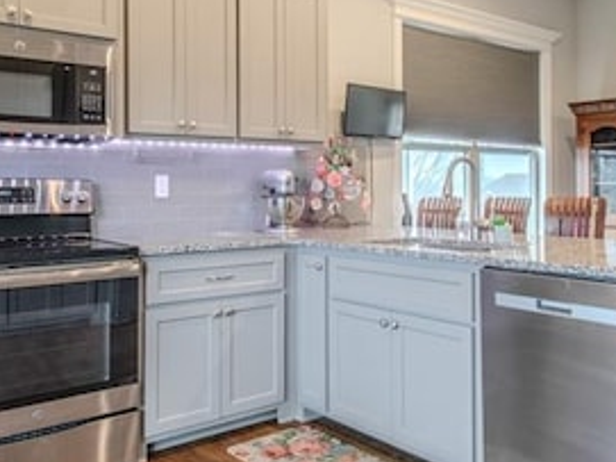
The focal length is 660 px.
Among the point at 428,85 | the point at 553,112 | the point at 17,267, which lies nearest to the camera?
the point at 17,267

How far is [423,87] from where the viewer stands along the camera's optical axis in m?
4.61

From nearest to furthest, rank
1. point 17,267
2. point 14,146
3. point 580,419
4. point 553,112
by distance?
point 580,419
point 17,267
point 14,146
point 553,112

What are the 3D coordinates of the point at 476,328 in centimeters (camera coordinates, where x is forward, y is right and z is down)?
(239, 62, 35)

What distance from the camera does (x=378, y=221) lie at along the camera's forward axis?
14.3ft

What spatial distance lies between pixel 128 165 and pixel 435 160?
2332 millimetres

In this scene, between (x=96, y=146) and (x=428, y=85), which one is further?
(x=428, y=85)

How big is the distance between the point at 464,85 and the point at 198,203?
2.35 m

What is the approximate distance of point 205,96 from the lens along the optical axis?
328 centimetres

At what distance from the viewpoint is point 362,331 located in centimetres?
291

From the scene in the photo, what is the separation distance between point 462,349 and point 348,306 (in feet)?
2.16

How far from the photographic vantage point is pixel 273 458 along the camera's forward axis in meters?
2.96

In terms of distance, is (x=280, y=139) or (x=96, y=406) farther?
(x=280, y=139)

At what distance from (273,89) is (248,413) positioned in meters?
1.63

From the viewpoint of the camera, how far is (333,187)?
3.80 meters

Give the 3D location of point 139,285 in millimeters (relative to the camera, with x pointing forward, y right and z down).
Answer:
(2828, -681, 214)

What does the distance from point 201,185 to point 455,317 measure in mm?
1714

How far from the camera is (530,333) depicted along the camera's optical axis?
7.20 ft

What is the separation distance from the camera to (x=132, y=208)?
11.2 ft

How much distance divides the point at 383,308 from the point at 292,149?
1.47 m

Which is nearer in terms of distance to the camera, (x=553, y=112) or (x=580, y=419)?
(x=580, y=419)

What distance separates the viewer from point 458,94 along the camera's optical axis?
4.82 meters

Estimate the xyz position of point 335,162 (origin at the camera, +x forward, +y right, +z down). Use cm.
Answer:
(385, 17, -41)
